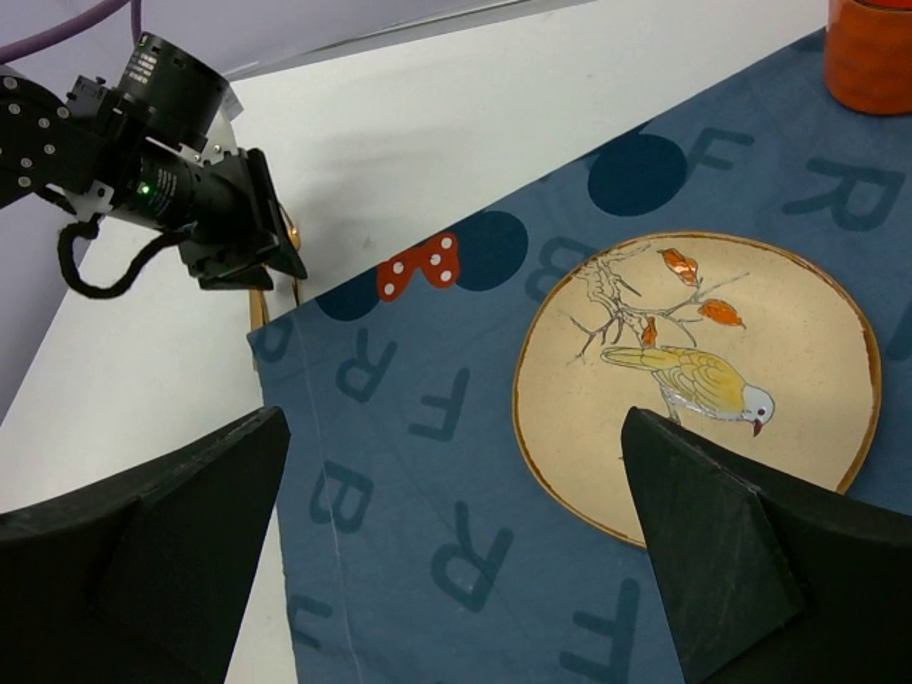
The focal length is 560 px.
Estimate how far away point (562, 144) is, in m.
0.460
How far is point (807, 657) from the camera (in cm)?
7.1
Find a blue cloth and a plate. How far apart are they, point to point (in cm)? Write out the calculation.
Blue cloth: pixel (438, 569), depth: about 36.6 cm
Plate: pixel (723, 334), depth: about 33.8 cm
Offset across the image: about 23.1 cm
Depth offset = 36.6 - 33.8 = 2.8 cm
Straight-line distance = sqrt(offset across the image^2 + depth offset^2) = sqrt(23.1^2 + 2.8^2) = 23.3 cm
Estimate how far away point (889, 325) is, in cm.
30.7
